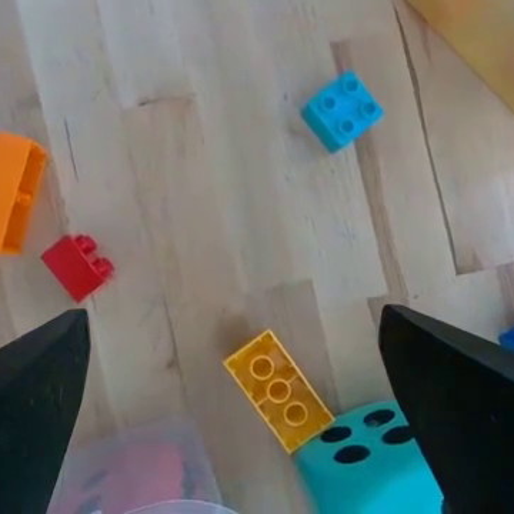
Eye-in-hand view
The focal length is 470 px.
Operator: Taking the top-left corner as the origin, which would have the maximum y pixel coordinate, the teal die near (373, 457) or the small red block near (76, 267)?
a: the small red block
b: the teal die
Robot: b
Operator: A caption banner slides in from one edge of the photo. From which edge, top or bottom, must it come to cover the blue block near (343, 110) before the teal die near (373, 457)?
a: bottom
b: top
Robot: b
Operator: Measuring each object's horizontal distance from the right edge of the image, which is farther, the yellow block near (279, 384) or the small red block near (76, 267)?
a: the small red block
b: the yellow block
Robot: a
Operator: If the photo were rotated a quarter turn clockwise, would the blue block near (343, 110) end up nearer the bottom or top?
a: top
b: bottom
Robot: b
Operator: Would the blue block near (343, 110) get closer to the centre if the camera's view shifted left?
a: no
b: yes
Robot: a
Operator: If we want the teal die near (373, 457) and the yellow block near (279, 384) less likely to touch, which way should the teal die near (373, 457) be nudged sideways in the picture, right or left?
a: right
b: left
Robot: a
